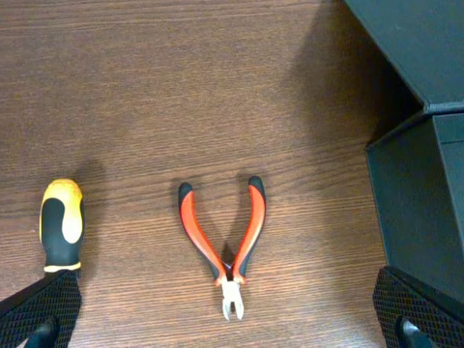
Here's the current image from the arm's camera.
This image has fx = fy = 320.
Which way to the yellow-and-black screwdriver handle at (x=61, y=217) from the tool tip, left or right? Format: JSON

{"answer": "left"}

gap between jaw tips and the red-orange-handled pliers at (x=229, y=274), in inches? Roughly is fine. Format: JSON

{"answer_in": 6}

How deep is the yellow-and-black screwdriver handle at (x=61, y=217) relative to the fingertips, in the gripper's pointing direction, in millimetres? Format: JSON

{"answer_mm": 114}

